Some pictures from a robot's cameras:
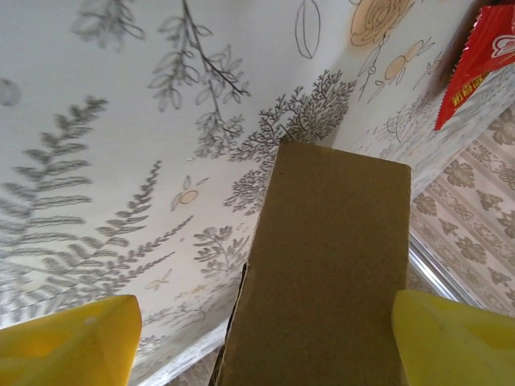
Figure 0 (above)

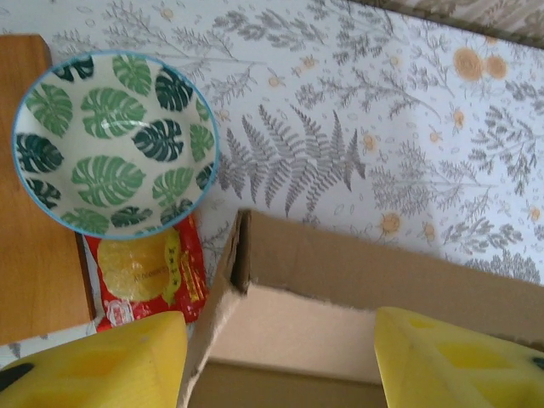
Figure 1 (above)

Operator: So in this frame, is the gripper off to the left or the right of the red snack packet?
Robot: Right
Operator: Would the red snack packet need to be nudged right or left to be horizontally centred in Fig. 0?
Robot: Left
